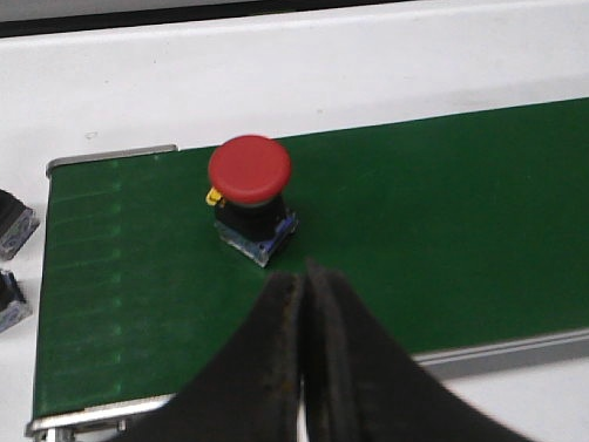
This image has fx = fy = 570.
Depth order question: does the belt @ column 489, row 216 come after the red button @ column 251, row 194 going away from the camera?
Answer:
Yes
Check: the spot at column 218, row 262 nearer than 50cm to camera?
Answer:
Yes
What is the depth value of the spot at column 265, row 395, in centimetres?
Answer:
7.4cm or so.
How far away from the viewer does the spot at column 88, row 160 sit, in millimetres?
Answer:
It's roughly 353mm from the lens.
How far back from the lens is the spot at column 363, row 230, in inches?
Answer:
The camera is 13.1in from the spot at column 363, row 230.
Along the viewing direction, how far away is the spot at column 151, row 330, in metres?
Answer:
It's roughly 0.307m from the lens.
